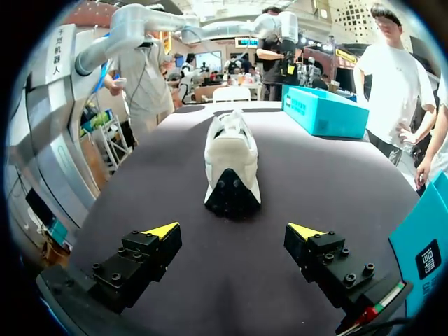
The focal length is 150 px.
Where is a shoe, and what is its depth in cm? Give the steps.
Location: (232, 196)
Endpoints: (205, 165), (256, 162)
Size in pixels = √((256 - 205)² + (165 - 162)²) = 51 px
True size ≈ 7.1 cm
Depth = focal length · true size / size in pixels = 150 · 7.1 / 51 = 20.9 cm
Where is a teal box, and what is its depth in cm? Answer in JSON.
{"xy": [325, 113], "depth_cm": 40.2}
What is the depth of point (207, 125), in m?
0.560
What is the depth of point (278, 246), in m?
0.180
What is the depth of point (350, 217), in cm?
19.6
